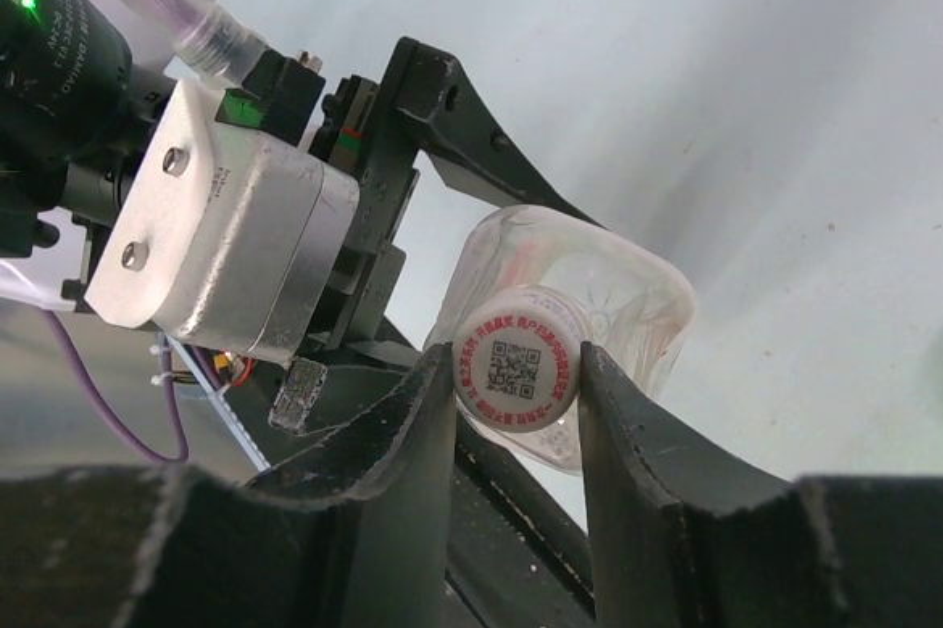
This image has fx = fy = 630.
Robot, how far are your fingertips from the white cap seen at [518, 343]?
The gap is 1.5 cm.
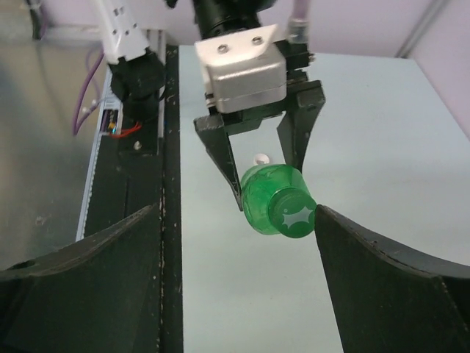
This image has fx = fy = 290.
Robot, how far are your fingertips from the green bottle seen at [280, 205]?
The gap is 4.0 cm.
